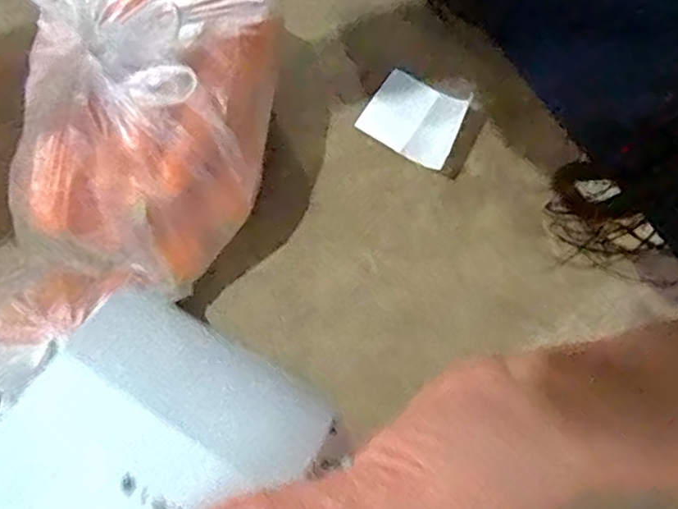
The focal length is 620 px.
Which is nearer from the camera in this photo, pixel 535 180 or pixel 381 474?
pixel 381 474

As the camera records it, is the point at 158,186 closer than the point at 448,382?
No

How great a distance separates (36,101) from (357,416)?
1.136ft

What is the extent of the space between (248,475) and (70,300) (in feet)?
1.200

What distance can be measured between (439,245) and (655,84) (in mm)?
271

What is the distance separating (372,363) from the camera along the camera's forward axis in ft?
1.662

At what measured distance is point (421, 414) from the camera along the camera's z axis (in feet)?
0.557

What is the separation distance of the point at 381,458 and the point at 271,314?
37.8 centimetres

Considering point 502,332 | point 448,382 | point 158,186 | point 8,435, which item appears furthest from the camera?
point 502,332

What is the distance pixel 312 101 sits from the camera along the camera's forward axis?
1.906 feet

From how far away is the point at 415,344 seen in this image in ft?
1.669

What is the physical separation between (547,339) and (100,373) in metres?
0.425

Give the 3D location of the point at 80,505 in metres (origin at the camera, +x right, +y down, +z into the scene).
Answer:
(-0.062, 0.060, 0.149)

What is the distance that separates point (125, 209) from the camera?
0.467 m

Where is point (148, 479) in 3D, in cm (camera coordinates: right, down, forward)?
(-4.8, 5.6, 15.6)

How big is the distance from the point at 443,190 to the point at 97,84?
0.963ft

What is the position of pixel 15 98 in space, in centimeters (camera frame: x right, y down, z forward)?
(-31.5, -15.2, 60.9)

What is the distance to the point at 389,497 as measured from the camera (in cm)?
14.8

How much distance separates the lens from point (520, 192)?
53.8 cm

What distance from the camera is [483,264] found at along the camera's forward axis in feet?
1.726

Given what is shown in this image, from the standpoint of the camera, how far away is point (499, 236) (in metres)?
0.530

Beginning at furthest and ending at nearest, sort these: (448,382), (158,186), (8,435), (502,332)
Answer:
1. (502,332)
2. (158,186)
3. (448,382)
4. (8,435)

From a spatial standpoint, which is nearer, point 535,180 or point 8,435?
point 8,435
